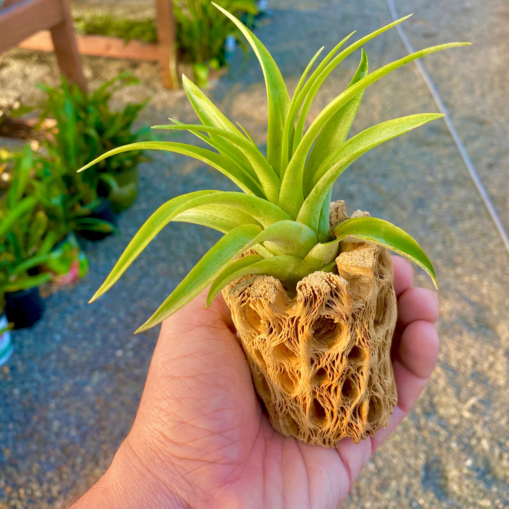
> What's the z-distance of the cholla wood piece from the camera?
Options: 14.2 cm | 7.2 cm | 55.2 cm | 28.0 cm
28.0 cm
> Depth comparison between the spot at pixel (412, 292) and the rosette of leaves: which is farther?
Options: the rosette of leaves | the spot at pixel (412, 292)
the spot at pixel (412, 292)
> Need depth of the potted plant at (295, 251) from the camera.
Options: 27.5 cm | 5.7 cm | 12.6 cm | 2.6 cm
27.5 cm
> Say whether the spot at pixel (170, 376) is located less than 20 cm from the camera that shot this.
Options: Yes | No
No
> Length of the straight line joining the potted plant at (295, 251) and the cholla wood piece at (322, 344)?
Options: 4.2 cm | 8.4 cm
4.2 cm
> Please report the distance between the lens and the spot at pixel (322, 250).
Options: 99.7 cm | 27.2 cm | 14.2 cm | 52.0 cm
27.2 cm
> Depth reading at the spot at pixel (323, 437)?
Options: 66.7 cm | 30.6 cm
30.6 cm
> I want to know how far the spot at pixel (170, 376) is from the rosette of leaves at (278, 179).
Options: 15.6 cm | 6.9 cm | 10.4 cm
10.4 cm
